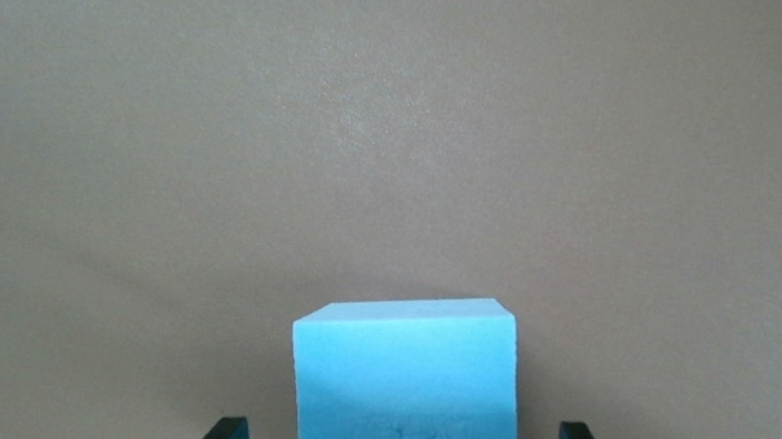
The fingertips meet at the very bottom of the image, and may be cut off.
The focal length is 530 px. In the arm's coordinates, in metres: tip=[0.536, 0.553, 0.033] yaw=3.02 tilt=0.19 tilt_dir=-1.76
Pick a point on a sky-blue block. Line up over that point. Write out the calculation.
Sky-blue block: at (408, 391)
Where the gripper would land: (409, 432)
Gap right in the image ≈ 0.001 m
Gap up in the image ≈ 0.016 m
Image right, in the arm's axes = (cos(yaw), sin(yaw)) = (cos(3.02), sin(3.02)) = (-0.993, 0.121)
Image up, in the arm's axes = (-sin(yaw), cos(yaw)) = (-0.121, -0.993)
Move = gap right * image right + gap up * image up = 0.001 * (-0.993, 0.121) + 0.016 * (-0.121, -0.993) = (-0.003, -0.016) m
Goal = tip + move = (0.536, 0.553) + (-0.003, -0.016) = (0.533, 0.537) m
Distance to move = sqrt((-0.003)^2 + (-0.016)^2) = 0.016 m
Lined up before moving (within 0.02 m)? 0.016 < 0.02, so yes
